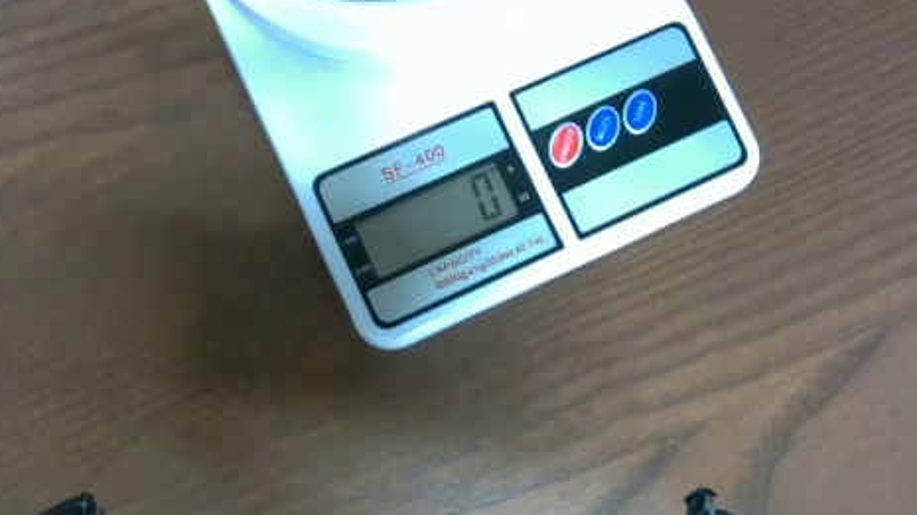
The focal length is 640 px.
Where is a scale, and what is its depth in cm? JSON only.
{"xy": [499, 111], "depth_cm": 21.6}
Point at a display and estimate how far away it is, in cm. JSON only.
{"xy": [464, 208], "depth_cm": 21.2}
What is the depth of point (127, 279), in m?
0.226
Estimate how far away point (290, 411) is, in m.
0.217
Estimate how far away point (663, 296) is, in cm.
22.4
